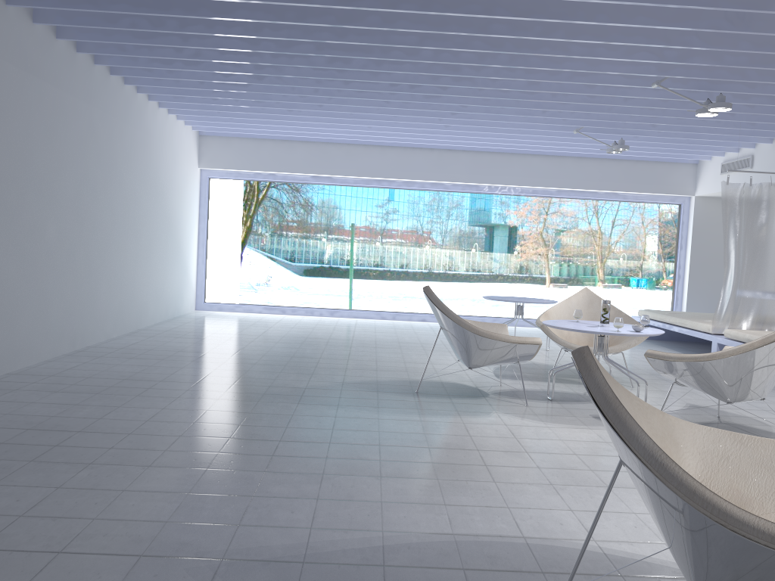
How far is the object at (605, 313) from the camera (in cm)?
475.5
